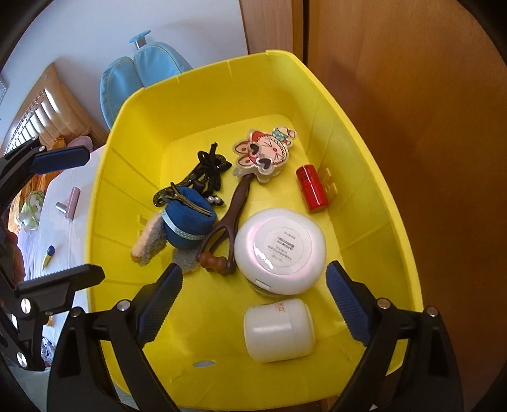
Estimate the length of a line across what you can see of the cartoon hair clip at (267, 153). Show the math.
Actual span ~ 6.9 cm
Edges: (234, 145), (288, 158)
Span in the image = sqrt((288 - 234)**2 + (158 - 145)**2) = 56 px
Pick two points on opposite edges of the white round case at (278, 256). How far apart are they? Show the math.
Actual span ~ 7.7 cm
Edges: (267, 291), (294, 211)
Span in the image = sqrt((294 - 267)**2 + (291 - 211)**2) = 84 px
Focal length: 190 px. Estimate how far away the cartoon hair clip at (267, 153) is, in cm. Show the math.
Depth = focal length * actual span / span in the image = 190 * 6.9 / 56 = 23.4 cm
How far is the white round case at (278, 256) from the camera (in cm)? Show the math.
Depth = focal length * actual span / span in the image = 190 * 7.7 / 84 = 17.4 cm
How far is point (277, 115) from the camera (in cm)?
29.4
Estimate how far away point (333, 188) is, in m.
0.19
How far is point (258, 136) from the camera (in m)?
0.24
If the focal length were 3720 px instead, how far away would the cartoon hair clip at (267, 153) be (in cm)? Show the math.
Depth = focal length * actual span / span in the image = 3720 * 6.9 / 56 = 458.4 cm
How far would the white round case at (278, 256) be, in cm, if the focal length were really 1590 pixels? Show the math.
Depth = focal length * actual span / span in the image = 1590 * 7.7 / 84 = 145.8 cm
